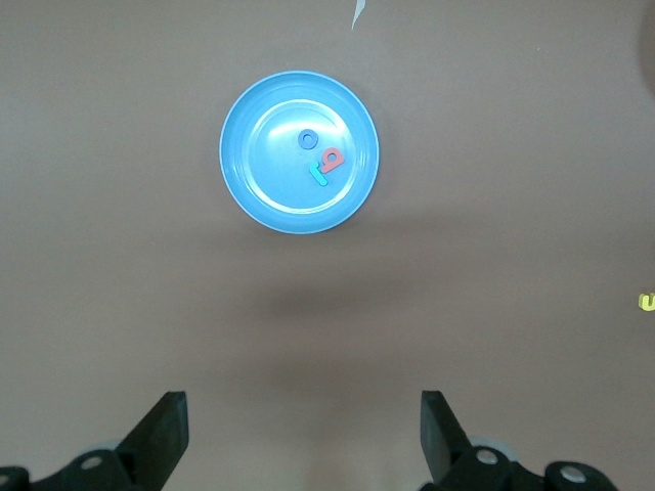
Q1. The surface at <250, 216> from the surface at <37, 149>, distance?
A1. ~29 cm

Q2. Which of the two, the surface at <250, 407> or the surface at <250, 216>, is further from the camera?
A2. the surface at <250, 407>

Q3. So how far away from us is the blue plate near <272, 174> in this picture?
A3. ~52 cm

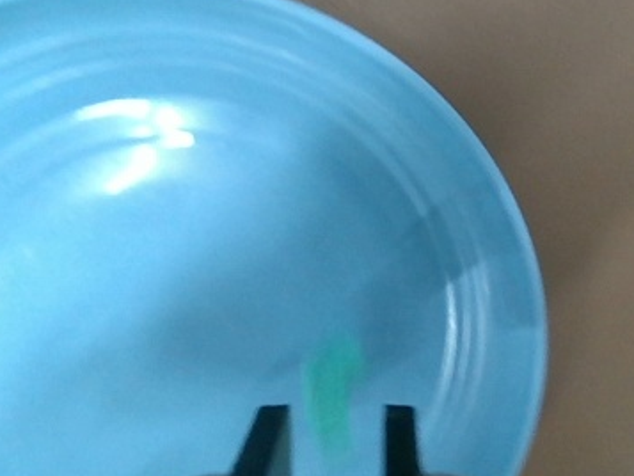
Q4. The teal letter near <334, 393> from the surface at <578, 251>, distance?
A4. ~8 cm

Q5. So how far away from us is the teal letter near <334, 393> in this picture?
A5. ~20 cm

